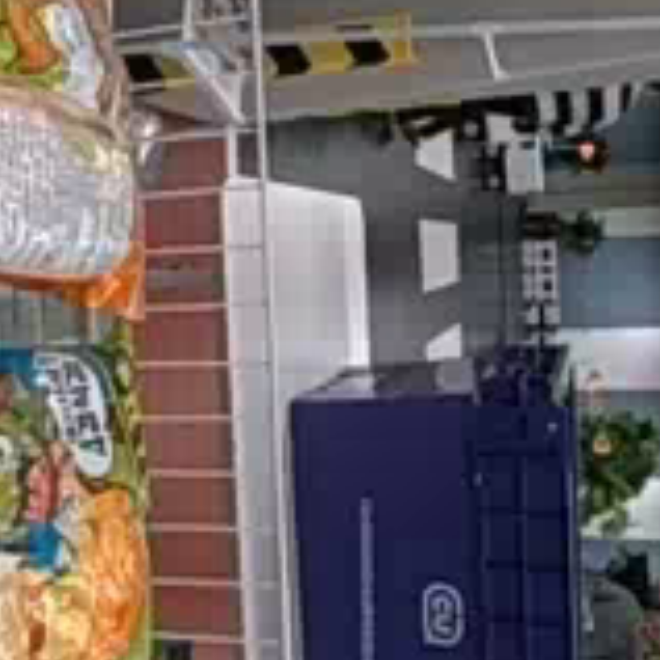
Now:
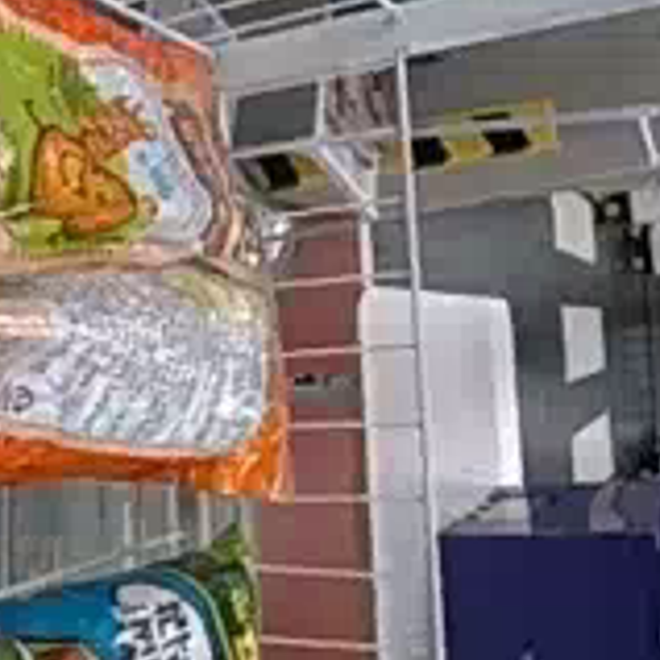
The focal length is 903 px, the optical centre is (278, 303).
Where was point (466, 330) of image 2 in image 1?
[318, 222]
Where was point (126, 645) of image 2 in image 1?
[43, 385]
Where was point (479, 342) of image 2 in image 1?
[331, 237]
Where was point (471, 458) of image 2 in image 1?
[322, 338]
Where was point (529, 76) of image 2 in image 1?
out of view
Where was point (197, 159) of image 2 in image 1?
[94, 32]
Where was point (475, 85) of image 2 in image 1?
out of view
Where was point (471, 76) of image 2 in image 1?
out of view
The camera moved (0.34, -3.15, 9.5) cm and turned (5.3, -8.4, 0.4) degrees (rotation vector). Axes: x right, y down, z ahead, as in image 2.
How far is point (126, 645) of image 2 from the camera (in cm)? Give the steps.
Same point in image 1: (43, 385)
Lens distortion: small
Without the rotation = (43, 385) rotated by (-5.3, 8.4, -0.4) degrees = (179, 468)
Shift in y = 468 - 645 = -177 px
Pixels from centre = 468 - 303 = 165 px
Depth = (focal length × move down - pixels from centre × move ahead) / shift = (903 × (-3.15) - 165 × 9.5) / (-177) = (-2844.45 - 1567.5) / (-177) = -4411.95 / (-177) = 24.9 cm
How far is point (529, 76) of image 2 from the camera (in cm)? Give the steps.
Same point in image 1: out of view, so can't triangulate
Depth ≈ 194.0 cm
